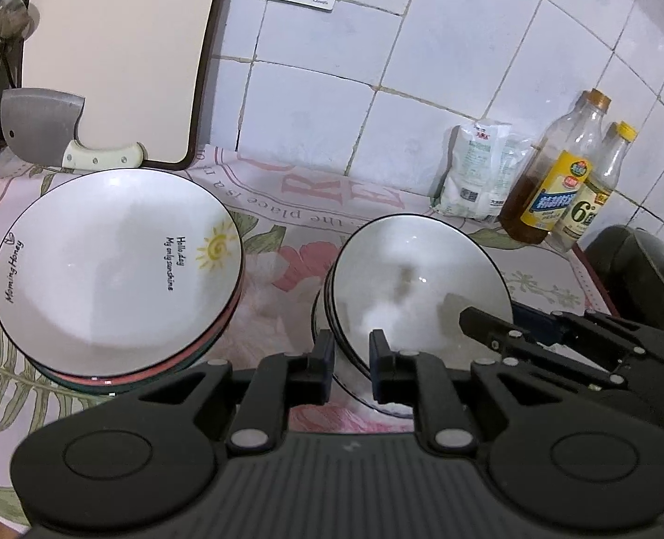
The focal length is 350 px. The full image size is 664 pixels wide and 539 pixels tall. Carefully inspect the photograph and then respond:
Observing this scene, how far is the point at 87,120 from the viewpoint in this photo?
0.32 m

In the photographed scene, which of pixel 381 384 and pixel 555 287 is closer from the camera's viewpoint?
pixel 381 384

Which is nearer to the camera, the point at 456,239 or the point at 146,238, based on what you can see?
the point at 456,239

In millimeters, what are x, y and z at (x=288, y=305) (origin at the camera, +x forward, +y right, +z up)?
(294, -37, -30)

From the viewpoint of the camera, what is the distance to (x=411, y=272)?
8.83 inches

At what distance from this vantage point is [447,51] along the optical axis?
0.34 meters

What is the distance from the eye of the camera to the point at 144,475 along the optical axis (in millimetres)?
47

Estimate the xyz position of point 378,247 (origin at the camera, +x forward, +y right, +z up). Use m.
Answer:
(0.213, 0.028, 0.013)

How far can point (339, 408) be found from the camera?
241 mm

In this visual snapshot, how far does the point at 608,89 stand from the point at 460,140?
11.12 inches

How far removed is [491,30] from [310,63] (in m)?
0.23

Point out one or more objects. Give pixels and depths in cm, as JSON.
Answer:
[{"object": "floral tablecloth", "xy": [281, 211], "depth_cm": 37.6}, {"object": "top bowl", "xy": [420, 276], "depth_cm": 22.5}]

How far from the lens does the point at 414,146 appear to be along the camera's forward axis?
0.44 metres

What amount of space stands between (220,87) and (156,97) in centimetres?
8.4

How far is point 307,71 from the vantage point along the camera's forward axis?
365 millimetres

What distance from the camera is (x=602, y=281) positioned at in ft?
1.73

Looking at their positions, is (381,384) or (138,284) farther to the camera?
(138,284)

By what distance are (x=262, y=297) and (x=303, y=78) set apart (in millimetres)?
264
